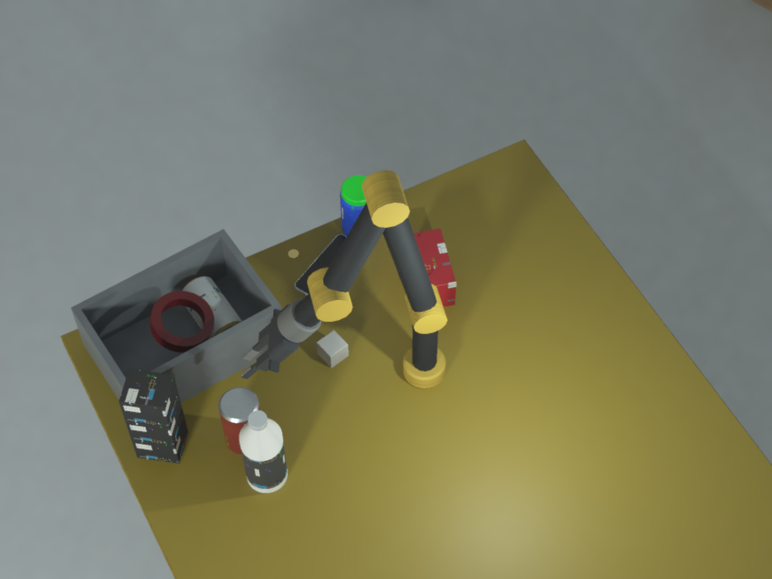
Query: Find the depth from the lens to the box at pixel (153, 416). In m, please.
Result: 2.27 meters.
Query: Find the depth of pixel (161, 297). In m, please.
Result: 2.45 meters.
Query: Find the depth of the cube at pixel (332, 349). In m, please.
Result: 2.48 meters.
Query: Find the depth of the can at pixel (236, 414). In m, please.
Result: 2.31 meters.
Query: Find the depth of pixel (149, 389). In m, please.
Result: 2.26 meters.
